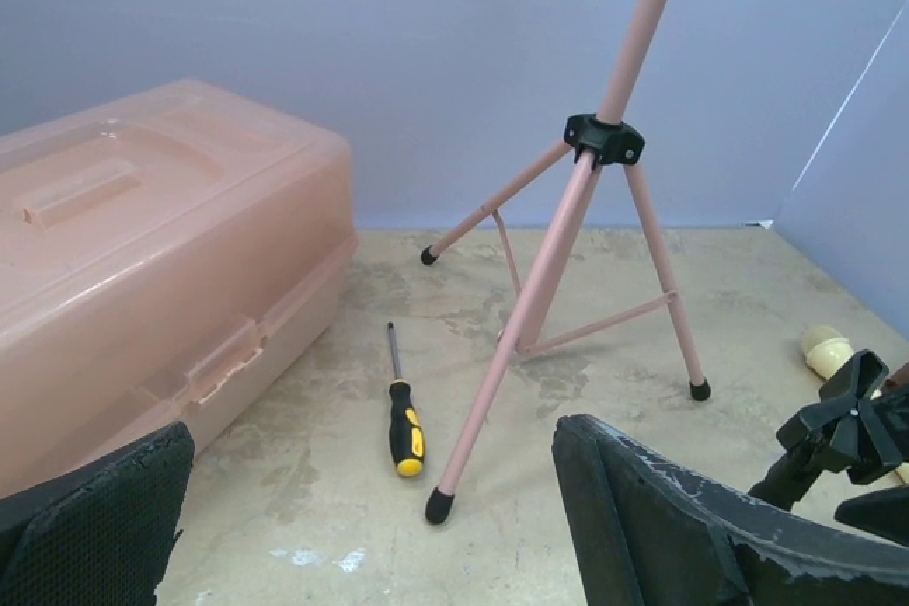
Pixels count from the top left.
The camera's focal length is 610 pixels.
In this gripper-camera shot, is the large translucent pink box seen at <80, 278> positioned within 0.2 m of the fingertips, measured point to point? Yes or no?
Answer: No.
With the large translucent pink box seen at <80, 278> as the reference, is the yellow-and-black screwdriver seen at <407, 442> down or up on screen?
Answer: Down.
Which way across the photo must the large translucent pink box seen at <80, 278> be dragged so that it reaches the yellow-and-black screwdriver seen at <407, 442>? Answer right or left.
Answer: Right.
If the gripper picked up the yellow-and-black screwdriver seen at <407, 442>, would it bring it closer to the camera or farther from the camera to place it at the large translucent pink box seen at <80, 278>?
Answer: Closer.
